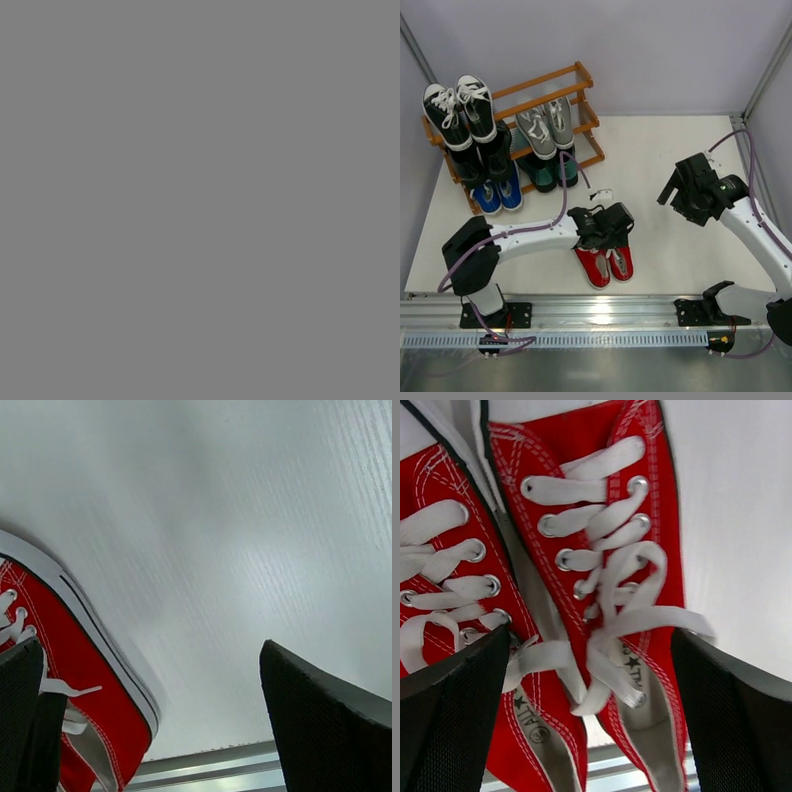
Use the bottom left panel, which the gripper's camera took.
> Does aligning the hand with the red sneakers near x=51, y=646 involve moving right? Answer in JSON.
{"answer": false}
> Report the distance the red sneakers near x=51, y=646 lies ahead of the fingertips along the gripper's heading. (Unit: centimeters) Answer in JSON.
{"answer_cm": 8.4}
